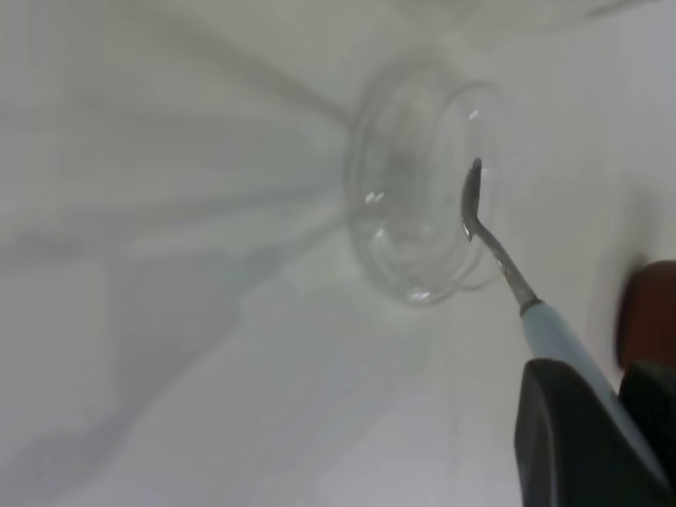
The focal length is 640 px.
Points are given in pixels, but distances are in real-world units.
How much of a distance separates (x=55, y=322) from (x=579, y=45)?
304 millimetres

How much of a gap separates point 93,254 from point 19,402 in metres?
0.036

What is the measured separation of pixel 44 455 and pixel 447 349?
6.71 inches

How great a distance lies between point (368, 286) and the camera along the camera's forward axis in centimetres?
22.9

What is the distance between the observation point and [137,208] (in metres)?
0.157

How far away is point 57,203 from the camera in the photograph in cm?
14.2

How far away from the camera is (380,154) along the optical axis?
226 mm

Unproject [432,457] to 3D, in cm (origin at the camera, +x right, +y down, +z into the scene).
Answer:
(3.7, 8.4, 27.7)

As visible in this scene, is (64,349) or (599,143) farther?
(599,143)

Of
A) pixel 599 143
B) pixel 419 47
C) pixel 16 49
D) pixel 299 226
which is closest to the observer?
pixel 16 49

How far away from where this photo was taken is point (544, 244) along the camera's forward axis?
0.338 meters

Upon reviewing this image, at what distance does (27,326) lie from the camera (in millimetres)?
140

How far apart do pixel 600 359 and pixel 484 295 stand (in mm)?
168

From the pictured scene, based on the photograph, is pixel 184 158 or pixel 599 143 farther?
pixel 599 143

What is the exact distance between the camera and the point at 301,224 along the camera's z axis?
201 millimetres

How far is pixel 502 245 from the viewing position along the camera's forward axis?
0.302m

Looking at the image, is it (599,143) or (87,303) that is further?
(599,143)

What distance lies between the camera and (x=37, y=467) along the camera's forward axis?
145mm

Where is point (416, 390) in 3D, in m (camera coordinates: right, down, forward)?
(0.029, 0.052, 0.261)

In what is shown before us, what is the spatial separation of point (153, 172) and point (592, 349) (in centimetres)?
33.0

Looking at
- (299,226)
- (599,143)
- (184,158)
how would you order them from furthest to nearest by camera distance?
(599,143), (299,226), (184,158)

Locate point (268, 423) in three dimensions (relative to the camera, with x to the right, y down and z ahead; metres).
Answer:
(-0.023, 0.050, 0.199)

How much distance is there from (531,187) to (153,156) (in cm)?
21.2
